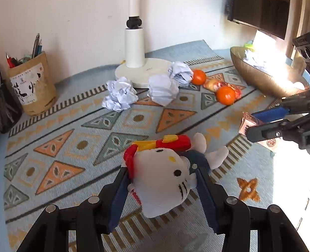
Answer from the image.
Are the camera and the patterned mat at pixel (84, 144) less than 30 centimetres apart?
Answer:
Yes
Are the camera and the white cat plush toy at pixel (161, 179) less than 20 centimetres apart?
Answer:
Yes
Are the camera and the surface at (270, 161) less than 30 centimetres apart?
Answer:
Yes
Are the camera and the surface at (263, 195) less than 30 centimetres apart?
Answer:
Yes
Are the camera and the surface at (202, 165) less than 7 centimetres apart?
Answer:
No
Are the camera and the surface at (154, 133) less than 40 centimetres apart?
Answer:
Yes
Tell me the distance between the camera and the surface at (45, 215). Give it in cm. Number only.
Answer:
5.5
